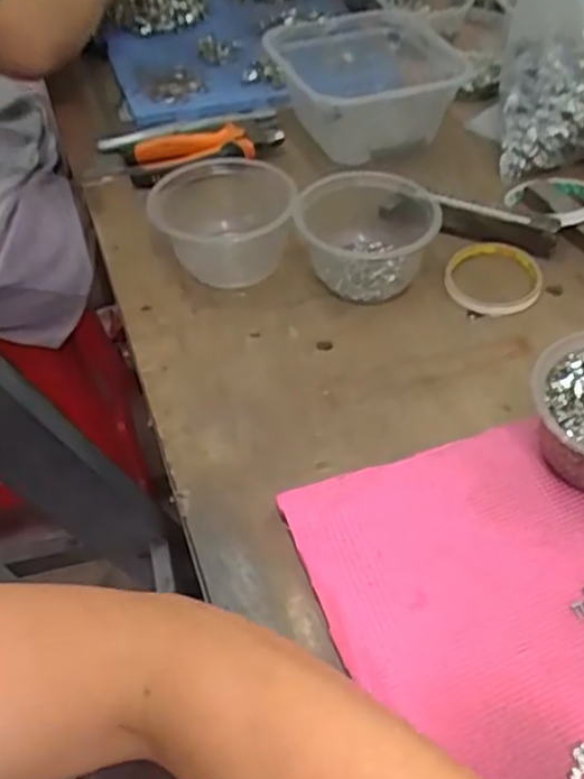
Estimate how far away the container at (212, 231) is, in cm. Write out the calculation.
Opposite edges: (146, 198), (296, 198)
Physical size: about 12.6 cm
Size in pixels = 296 - 146 = 150 px
Focal length: about 740 px
Depth = focal length * physical size / size in pixels = 740 * 12.6 / 150 = 62.2 cm
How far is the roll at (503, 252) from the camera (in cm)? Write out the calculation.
Opposite edges: (443, 279), (543, 279)
Physical size: about 8.6 cm
Size in pixels = 543 - 443 = 100 px
Depth = focal length * physical size / size in pixels = 740 * 8.6 / 100 = 63.6 cm
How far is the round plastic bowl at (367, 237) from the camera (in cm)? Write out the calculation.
Opposite edges: (294, 224), (441, 224)
Physical size: about 12.4 cm
Size in pixels = 441 - 294 = 147 px
Depth = focal length * physical size / size in pixels = 740 * 12.4 / 147 = 62.4 cm
